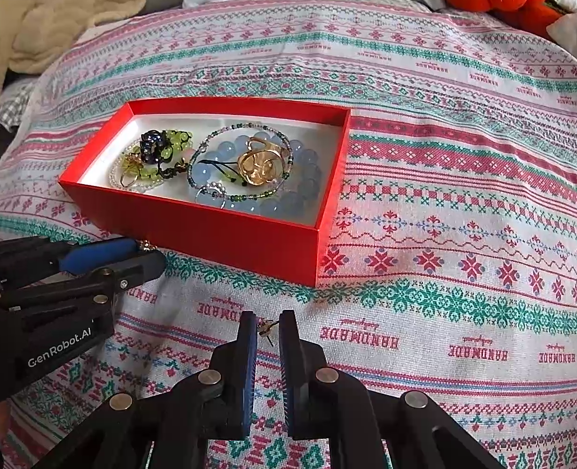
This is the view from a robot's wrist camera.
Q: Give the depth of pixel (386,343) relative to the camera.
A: around 13.5 cm
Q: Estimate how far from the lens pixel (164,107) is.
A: around 19.8 cm
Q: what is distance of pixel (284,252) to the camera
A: around 13.7 cm
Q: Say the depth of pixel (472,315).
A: around 13.6 cm
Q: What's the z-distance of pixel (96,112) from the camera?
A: around 28.9 cm
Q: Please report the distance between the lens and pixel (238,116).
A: around 18.8 cm
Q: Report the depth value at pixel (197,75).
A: around 27.8 cm
